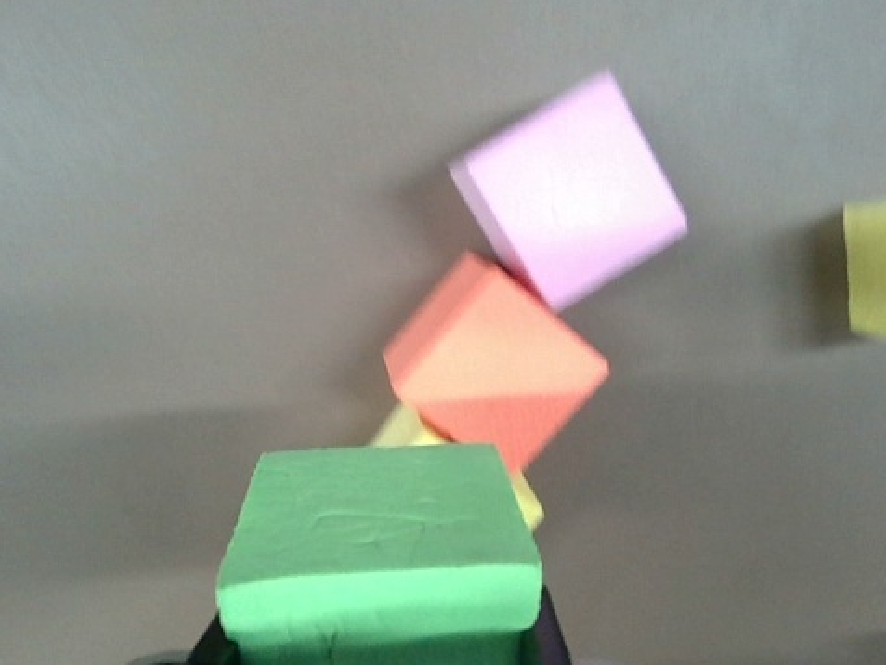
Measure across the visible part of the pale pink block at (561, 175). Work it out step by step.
True size ≈ 6.6 cm
Opposite edges: (525, 117), (620, 272)
Apparent size = √((620 − 525)² + (272 − 117)²) = 182 px
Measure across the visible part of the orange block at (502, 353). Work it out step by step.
True size ≈ 6.1 cm
Opposite edges: (439, 429), (543, 305)
Apparent size = √((543 − 439)² + (429 − 305)²) = 162 px
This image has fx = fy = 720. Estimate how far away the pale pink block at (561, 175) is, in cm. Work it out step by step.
Depth = focal length × true size ÷ apparent size = 720 × 6.6 ÷ 182 = 26.1 cm
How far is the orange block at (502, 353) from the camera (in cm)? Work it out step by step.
Depth = focal length × true size ÷ apparent size = 720 × 6.1 ÷ 162 = 27.1 cm
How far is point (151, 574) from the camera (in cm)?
34.3
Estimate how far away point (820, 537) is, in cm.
37.4
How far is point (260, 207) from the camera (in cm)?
30.8
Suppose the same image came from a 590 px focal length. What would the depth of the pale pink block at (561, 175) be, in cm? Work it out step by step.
Depth = focal length × true size ÷ apparent size = 590 × 6.6 ÷ 182 = 21.4 cm
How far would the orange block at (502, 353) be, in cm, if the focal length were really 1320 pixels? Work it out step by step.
Depth = focal length × true size ÷ apparent size = 1320 × 6.1 ÷ 162 = 49.7 cm
